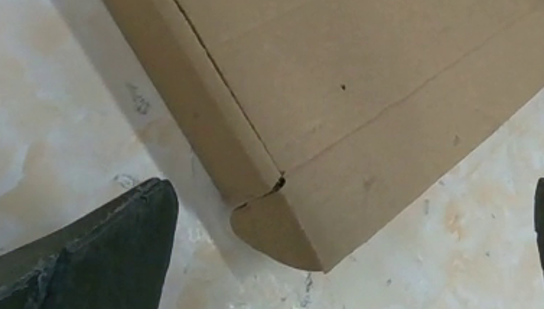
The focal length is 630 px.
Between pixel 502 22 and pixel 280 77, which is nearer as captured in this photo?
pixel 280 77

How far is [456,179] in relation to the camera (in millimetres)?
252

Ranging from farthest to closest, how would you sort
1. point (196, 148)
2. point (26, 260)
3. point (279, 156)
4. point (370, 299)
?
point (370, 299) > point (196, 148) > point (279, 156) > point (26, 260)

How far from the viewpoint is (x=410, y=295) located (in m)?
0.23

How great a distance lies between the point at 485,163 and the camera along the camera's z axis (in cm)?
26.1

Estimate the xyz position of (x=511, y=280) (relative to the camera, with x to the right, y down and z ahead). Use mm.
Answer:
(101, 53, 255)

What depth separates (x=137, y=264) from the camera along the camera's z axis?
0.13 meters

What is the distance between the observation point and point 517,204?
265 millimetres

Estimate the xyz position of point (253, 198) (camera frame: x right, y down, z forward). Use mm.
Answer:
(-5, 13, 185)

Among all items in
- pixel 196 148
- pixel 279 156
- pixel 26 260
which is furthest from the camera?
pixel 196 148

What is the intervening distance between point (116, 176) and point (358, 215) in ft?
0.24

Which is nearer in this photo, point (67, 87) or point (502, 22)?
point (67, 87)

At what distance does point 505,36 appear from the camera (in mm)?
234

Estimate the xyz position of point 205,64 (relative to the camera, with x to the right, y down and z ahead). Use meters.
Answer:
(-0.018, -0.025, 0.175)

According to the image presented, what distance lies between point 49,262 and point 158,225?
0.144 feet

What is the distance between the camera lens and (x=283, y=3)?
0.622ft

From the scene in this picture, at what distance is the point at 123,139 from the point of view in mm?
193

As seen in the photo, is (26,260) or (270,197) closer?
(26,260)

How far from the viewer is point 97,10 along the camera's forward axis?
0.20 metres

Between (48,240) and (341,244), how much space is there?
9.3cm

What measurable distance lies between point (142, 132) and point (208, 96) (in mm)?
31

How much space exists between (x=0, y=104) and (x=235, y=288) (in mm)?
86

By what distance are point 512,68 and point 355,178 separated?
91 millimetres
